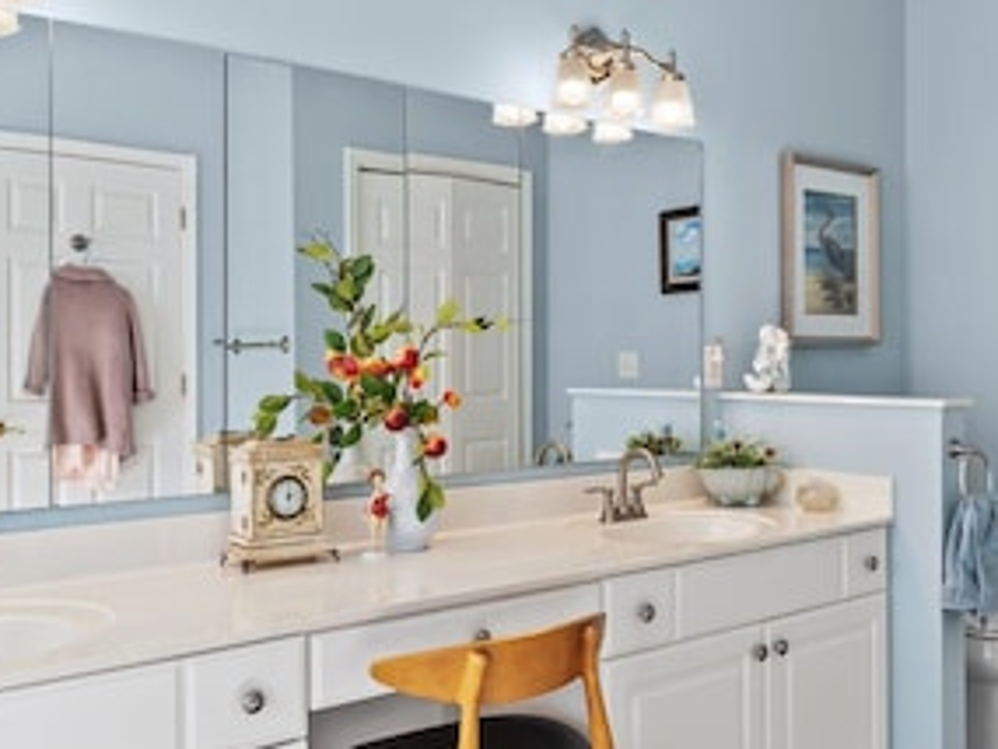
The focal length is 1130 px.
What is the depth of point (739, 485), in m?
2.98
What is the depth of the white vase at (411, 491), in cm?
231.6
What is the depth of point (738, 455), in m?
2.99
